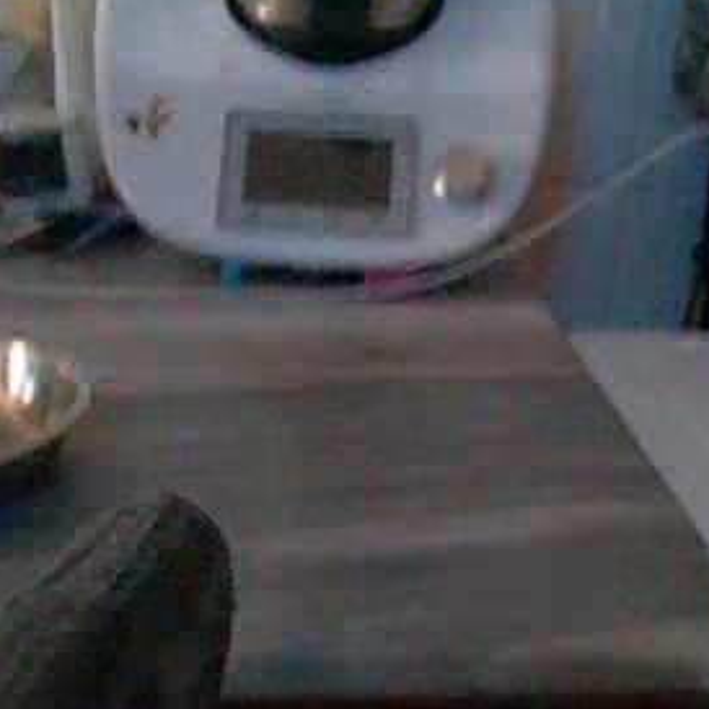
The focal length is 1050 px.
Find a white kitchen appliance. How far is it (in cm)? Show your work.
Pixel: (249, 151)
Opposite edges: (97, 77), (552, 77)
Apparent size = 552 - 97 = 455 px
Real size ≈ 28.6 cm
Depth = focal length * real size / apparent size = 1050 * 28.6 / 455 = 66.0 cm
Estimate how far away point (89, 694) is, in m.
0.070
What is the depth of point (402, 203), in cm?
64.5
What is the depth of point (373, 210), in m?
0.643
